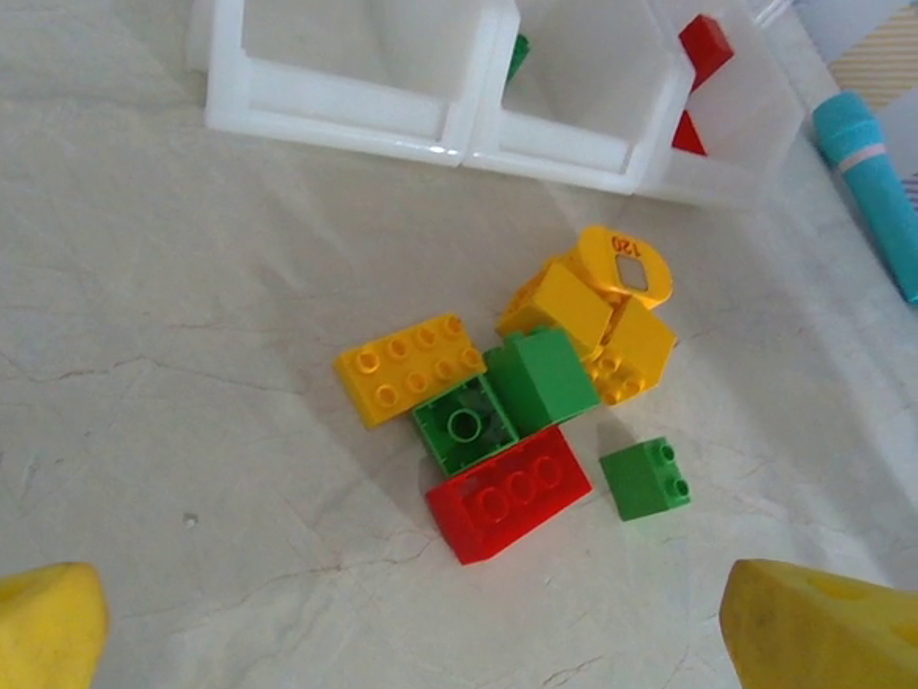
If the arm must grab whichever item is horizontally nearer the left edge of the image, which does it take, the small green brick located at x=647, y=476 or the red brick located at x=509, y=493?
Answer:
the red brick
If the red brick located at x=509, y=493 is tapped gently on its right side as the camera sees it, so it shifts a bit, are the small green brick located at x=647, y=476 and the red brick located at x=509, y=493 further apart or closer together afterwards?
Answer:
further apart
